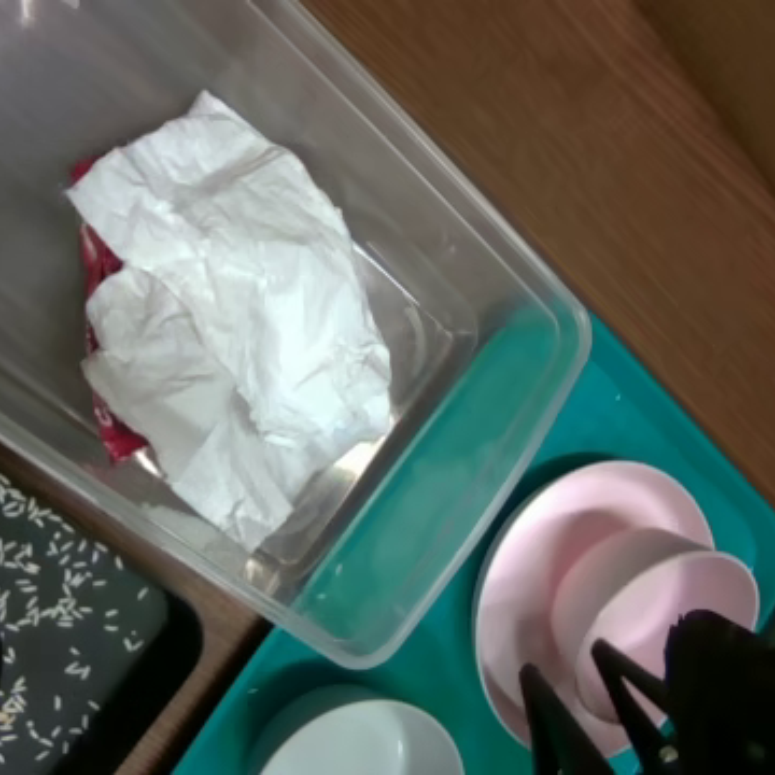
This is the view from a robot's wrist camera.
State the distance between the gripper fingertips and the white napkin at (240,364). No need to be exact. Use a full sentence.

Measured at the fingertips, my distance to the white napkin at (240,364) is 22 centimeters.

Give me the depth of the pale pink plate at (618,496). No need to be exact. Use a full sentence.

The pale pink plate at (618,496) has a depth from the camera of 44 centimeters.

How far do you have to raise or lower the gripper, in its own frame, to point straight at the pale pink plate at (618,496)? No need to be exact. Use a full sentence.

For the arm to point straight at the pale pink plate at (618,496), its up/down shift in the end effector's frame is 18 centimeters down.

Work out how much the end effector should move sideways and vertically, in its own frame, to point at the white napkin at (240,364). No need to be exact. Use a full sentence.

In the end effector's frame, pointing the fingers straight at the white napkin at (240,364) calls for a shift of 4 centimeters left and 5 centimeters down.

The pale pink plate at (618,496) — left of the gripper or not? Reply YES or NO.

NO

